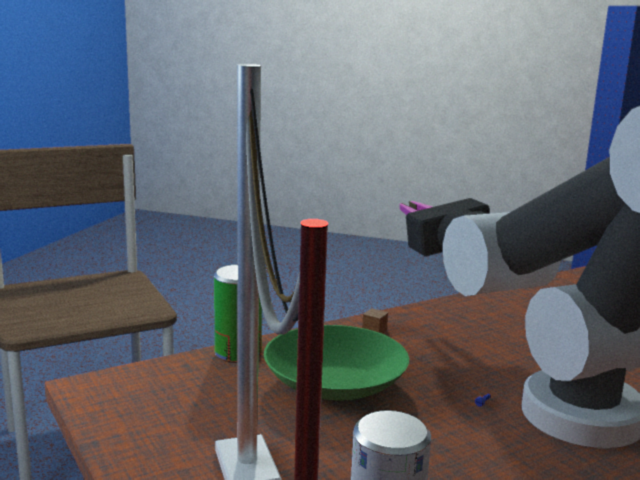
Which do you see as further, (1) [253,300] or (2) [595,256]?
(2) [595,256]

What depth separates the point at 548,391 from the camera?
0.876m

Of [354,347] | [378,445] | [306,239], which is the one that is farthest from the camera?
[354,347]

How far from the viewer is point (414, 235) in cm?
110.0

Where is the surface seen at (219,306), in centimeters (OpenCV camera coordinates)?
(-13.5, 8.9, 97.9)

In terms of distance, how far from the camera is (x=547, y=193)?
0.864 meters

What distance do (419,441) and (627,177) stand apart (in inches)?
13.18

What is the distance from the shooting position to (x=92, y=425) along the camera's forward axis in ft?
2.738

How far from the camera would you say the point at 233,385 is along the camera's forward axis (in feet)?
3.072

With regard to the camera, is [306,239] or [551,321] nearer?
[306,239]

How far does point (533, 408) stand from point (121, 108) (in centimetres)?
404.2

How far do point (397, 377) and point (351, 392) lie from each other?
6.6 cm

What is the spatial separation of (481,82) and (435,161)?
49.3 cm

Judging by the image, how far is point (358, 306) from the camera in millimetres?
3250

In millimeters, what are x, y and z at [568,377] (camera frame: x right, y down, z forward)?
(279, 154, 815)

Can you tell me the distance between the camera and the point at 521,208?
90.5 cm

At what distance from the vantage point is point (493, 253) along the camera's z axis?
927 millimetres
